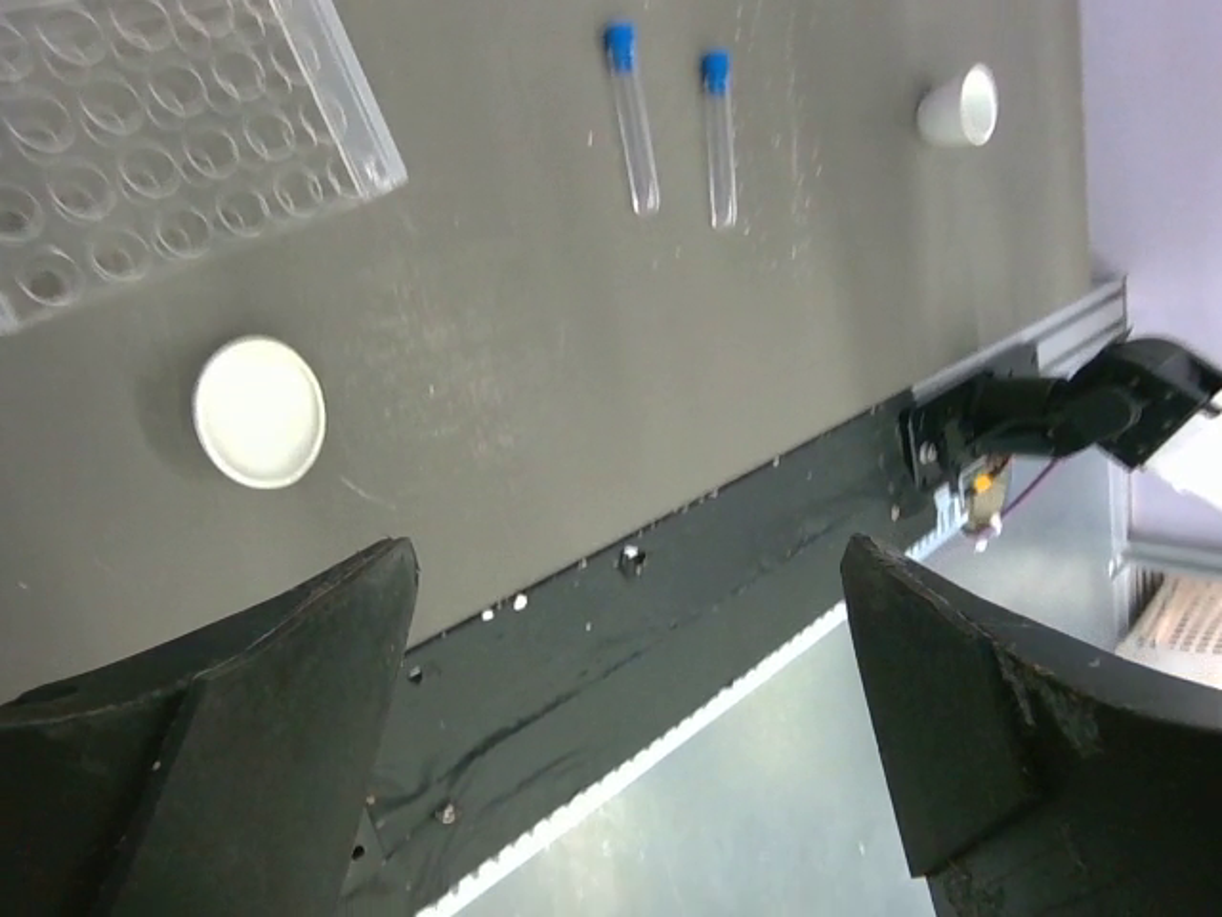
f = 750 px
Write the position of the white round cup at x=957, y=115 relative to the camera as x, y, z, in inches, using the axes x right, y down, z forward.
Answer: (8.6, -8.8, 18.9)
